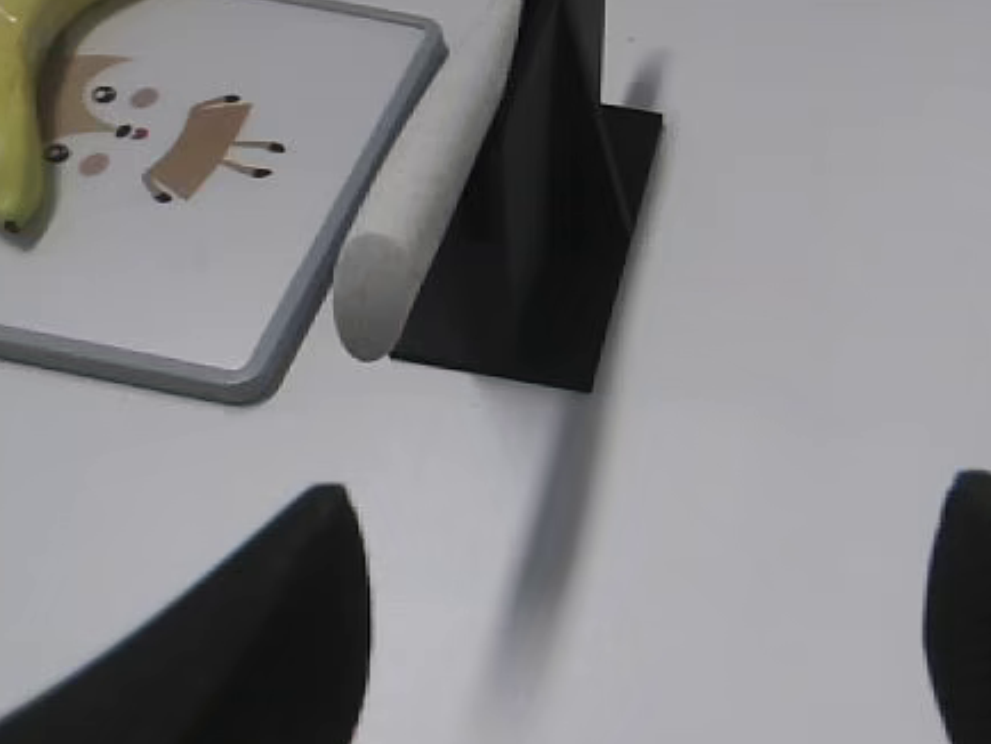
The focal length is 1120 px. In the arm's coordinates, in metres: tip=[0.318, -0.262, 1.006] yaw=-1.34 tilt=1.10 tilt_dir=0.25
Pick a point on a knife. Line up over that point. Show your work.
Knife: at (437, 204)
Where the gripper would land: below the image
Offset right in the image ≈ -0.054 m
Offset up in the image ≈ 0.146 m
Image right, in the arm's axes = (cos(yaw), sin(yaw)) = (cos(-1.34), sin(-1.34)) = (0.229, -0.973)
Image up, in the arm's axes = (-sin(yaw), cos(yaw)) = (0.973, 0.229)
Move = offset right × image right + offset up × image up = -0.054 × (0.229, -0.973) + 0.146 × (0.973, 0.229) = (0.130, 0.086) m
Goal = tip + move = (0.318, -0.262) + (0.130, 0.086) = (0.448, -0.176) m
Distance to move = √(0.130² + 0.086²) = 0.156 m
Already lined up (within 0.02 m)? 0.156 ≥ 0.02, so no
